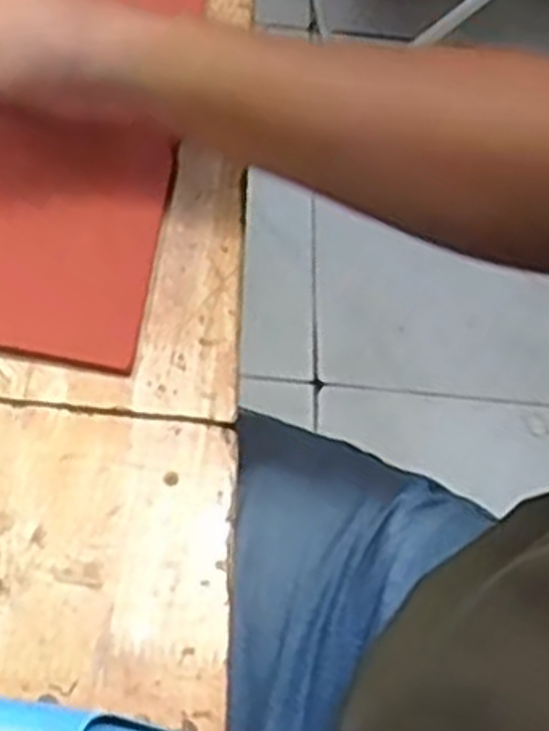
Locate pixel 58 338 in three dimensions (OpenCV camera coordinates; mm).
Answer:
(-97, -12, 439)

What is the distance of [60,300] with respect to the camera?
1.468ft

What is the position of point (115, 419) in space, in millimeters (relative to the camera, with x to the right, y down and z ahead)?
(-70, 23, 433)

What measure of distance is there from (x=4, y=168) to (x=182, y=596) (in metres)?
0.210

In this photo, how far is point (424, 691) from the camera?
16.88 inches

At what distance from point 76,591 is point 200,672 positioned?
5.7cm

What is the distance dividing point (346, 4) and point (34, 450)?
116.7 cm

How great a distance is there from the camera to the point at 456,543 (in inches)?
23.76

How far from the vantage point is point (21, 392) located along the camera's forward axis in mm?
430

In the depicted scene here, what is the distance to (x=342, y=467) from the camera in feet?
2.170

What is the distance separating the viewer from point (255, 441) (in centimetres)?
67.4

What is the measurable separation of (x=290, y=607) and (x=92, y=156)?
28.2cm

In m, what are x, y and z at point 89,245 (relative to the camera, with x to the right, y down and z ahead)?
(-0.088, -0.057, 0.459)

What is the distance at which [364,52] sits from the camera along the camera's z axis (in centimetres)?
41.9

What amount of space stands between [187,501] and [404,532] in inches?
8.49

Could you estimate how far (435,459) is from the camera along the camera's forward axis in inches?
48.56

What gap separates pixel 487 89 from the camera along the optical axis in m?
0.415
